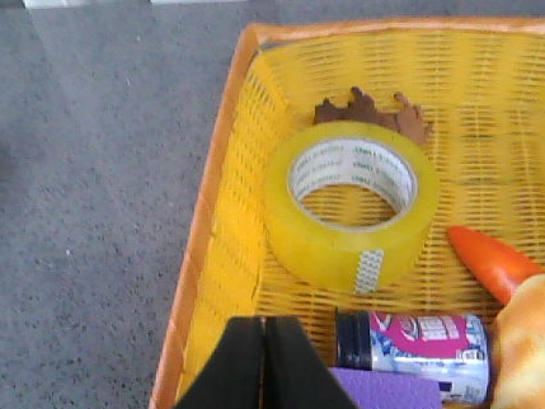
camera to the spot at x=524, y=361 distance pls
(Unit: cm) Roughly is fine.
32 centimetres

Does the spot at x=155, y=273 fall at a range of less than 80 centimetres from the camera? (yes/no)
yes

Does the spot at x=253, y=381 appear closer to the camera than the spot at x=300, y=302 in this picture? (yes/no)
yes

